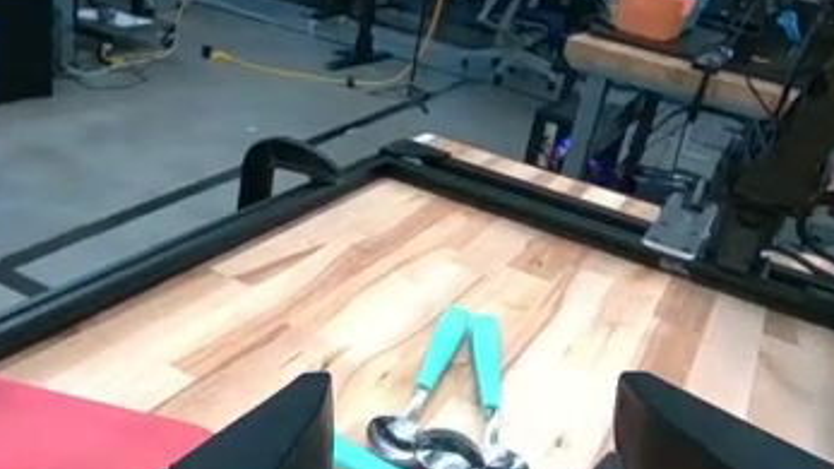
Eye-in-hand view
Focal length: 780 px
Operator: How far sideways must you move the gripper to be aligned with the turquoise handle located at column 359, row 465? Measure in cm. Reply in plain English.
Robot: The side offset from the fingertips to the turquoise handle located at column 359, row 465 works out to 3.4 cm to the left.
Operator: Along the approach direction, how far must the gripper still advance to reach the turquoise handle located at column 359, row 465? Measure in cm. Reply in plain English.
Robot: Projected onto the approach axis, the distance from the fingertips to the turquoise handle located at column 359, row 465 comes to 25.5 cm.
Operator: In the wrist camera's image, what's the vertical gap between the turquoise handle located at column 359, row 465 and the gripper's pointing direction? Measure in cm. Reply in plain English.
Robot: To bring the jaws onto the turquoise handle located at column 359, row 465 vertically in the wrist view, the gripper should travel 18.1 cm down.
